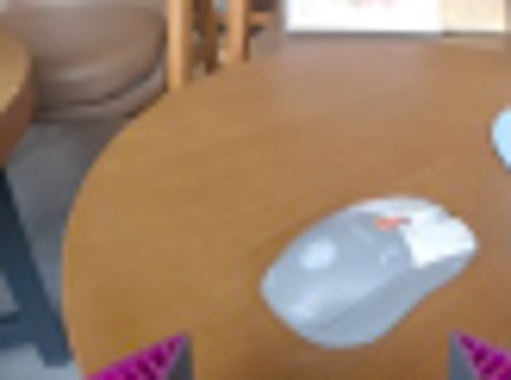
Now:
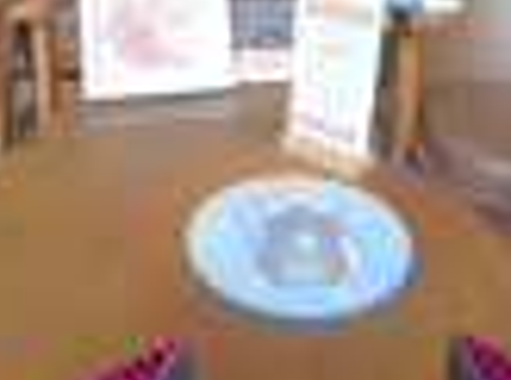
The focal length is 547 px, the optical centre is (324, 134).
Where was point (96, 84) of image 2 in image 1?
[300, 15]
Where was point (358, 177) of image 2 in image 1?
out of view
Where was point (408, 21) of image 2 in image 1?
out of view
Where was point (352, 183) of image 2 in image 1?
out of view
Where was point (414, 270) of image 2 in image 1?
out of view
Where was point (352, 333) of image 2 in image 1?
out of view
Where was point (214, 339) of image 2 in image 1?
out of view
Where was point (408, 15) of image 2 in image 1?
out of view
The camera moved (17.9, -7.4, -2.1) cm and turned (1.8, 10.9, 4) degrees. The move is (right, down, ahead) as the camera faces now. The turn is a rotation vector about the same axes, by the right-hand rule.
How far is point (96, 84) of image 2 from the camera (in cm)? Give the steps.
In image 1: (300, 15)
Lens distortion: too large to triangulate
Depth by eye ≈ 91.2 cm
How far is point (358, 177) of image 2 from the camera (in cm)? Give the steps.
In image 1: out of view, so can't triangulate
Depth by eye ≈ 59.5 cm
